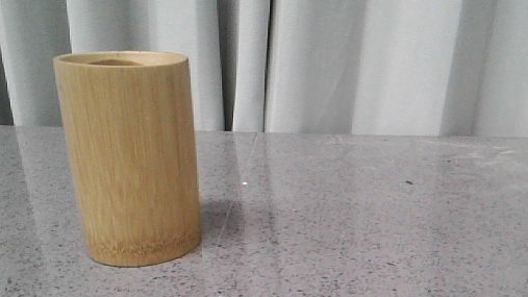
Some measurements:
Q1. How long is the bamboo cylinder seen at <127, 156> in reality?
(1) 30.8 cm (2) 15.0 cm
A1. 2

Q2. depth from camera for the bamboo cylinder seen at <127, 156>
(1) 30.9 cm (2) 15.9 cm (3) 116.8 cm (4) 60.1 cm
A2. 1

